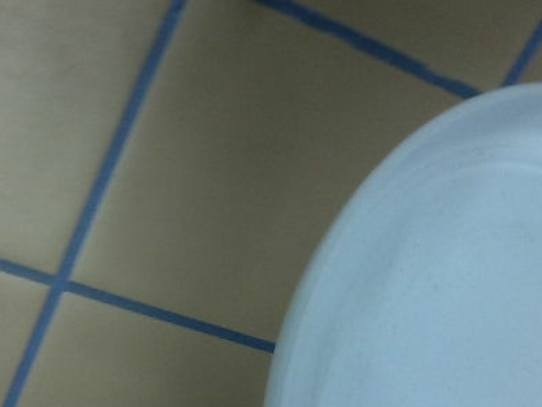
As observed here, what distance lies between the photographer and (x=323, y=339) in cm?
18.9

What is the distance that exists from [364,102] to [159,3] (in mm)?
156

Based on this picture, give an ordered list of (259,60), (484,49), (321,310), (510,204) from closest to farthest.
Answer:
(321,310)
(510,204)
(259,60)
(484,49)

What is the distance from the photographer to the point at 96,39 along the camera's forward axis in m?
0.41

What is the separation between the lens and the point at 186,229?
472mm

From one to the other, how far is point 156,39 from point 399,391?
29.7 centimetres

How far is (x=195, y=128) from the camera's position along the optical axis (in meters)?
0.44

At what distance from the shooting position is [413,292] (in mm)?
201

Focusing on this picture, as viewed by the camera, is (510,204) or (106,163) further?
(106,163)

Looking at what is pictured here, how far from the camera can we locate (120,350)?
0.50 metres

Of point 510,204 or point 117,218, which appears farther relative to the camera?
point 117,218

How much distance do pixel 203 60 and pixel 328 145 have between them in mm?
109

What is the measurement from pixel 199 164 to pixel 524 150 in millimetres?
277

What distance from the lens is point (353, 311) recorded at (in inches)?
7.73

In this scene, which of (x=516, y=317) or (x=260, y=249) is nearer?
(x=516, y=317)

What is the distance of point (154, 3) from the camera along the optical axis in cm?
40.8

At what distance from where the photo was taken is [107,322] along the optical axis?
1.598 feet

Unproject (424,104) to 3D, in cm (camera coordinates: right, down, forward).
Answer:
(10.8, -7.0, 47.3)

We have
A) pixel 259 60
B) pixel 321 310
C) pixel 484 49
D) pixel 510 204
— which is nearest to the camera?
pixel 321 310

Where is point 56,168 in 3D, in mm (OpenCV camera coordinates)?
(-147, -24, 434)

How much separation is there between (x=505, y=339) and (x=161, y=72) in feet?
0.95

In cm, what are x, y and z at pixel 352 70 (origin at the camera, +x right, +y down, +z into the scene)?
(5.5, -9.1, 45.2)

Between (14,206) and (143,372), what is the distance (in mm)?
172
